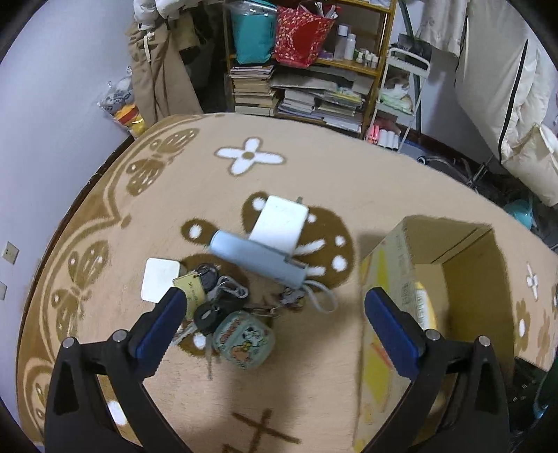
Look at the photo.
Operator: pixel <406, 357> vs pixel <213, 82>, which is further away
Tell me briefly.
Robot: I think pixel <213, 82>.
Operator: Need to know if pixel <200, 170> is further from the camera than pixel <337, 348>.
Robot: yes
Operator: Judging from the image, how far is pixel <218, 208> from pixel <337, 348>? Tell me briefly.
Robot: About 22.6 centimeters, straight-line.
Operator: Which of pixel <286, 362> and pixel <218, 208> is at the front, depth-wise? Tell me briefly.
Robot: Closer: pixel <286, 362>
